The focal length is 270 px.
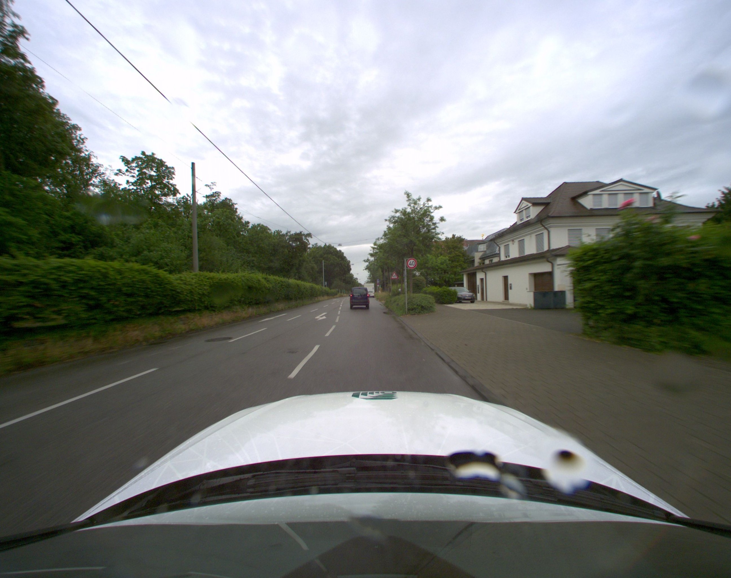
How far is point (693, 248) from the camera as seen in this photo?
527cm

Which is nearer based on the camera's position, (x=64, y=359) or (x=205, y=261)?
(x=64, y=359)

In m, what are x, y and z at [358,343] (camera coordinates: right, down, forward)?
(-0.37, 1.59, 7.86)

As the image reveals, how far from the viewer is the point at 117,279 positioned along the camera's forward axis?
8.26 metres

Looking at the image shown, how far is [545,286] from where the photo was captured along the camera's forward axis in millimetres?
18989

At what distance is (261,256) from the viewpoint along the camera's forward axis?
4351 centimetres

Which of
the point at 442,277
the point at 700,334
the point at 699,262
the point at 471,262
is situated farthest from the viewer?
the point at 471,262

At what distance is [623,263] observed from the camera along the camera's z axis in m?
6.06

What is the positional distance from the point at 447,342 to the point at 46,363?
970cm

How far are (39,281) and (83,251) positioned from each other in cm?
1342

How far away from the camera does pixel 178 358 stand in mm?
6412

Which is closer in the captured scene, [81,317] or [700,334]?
[700,334]

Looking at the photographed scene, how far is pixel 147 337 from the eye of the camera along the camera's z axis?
30.9 feet

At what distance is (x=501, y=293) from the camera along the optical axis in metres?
24.4

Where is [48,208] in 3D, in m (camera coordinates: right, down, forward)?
(-14.87, -3.57, 12.62)

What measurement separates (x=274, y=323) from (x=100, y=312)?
6.32 meters

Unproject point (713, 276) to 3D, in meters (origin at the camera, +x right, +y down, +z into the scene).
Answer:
(7.27, -0.23, 5.80)

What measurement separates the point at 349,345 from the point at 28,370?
7.05 meters

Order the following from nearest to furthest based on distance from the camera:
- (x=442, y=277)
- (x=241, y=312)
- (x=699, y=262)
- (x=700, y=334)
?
1. (x=700, y=334)
2. (x=699, y=262)
3. (x=241, y=312)
4. (x=442, y=277)

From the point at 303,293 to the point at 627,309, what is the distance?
1190 inches

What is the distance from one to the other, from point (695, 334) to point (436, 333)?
18.2ft

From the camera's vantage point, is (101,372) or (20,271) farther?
(20,271)

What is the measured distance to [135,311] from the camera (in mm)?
9444
